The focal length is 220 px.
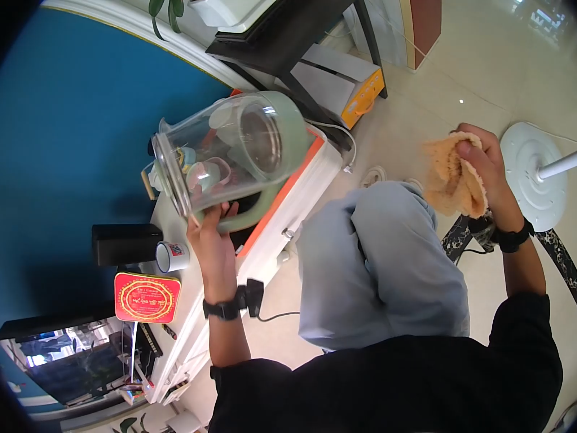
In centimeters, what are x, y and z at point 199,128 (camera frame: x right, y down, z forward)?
(-26.1, -25.5, 57.2)

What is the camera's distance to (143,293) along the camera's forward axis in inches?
19.33

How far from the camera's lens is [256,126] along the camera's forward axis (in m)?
0.320

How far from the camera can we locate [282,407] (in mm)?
795

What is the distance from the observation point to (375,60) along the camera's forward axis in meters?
0.530

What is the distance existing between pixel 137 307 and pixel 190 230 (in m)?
0.420

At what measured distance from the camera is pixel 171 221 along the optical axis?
581 millimetres

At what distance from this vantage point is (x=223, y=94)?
592 mm

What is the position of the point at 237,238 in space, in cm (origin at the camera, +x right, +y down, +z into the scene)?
(-12.9, 5.5, 55.0)

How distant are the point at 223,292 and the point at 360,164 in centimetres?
69.1

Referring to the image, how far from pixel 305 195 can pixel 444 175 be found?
47.0 cm

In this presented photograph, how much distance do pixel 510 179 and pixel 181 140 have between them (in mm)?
1105

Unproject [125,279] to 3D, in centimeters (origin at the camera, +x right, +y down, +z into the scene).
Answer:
(-42.5, 15.9, 44.4)

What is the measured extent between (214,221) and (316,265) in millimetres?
166

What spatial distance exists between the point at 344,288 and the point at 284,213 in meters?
0.321

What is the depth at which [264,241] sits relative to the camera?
638 millimetres

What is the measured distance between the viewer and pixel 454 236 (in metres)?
0.630

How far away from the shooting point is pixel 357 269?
0.335m
